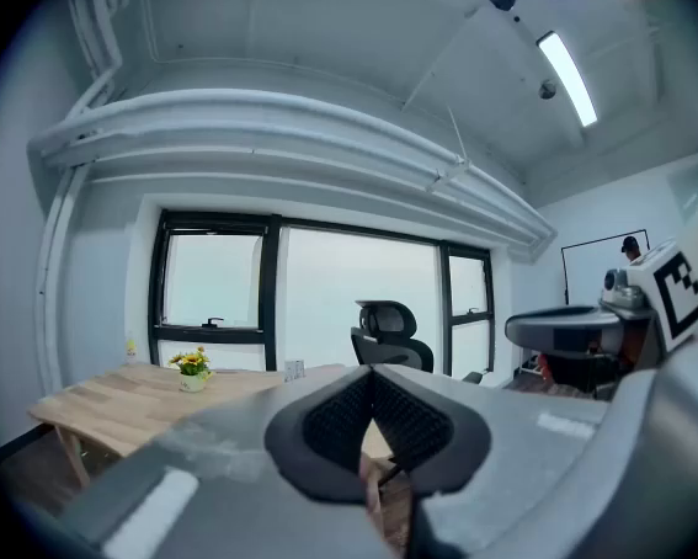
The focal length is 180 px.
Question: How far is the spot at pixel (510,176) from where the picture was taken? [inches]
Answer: 75.6 inches

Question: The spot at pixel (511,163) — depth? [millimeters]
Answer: 1933 millimeters

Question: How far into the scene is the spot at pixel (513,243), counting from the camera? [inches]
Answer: 75.3 inches

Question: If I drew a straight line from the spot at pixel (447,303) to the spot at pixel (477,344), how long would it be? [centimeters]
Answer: 81.4 centimeters

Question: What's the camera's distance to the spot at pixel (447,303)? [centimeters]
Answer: 173.4 centimeters

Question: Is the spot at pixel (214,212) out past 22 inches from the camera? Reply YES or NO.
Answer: YES

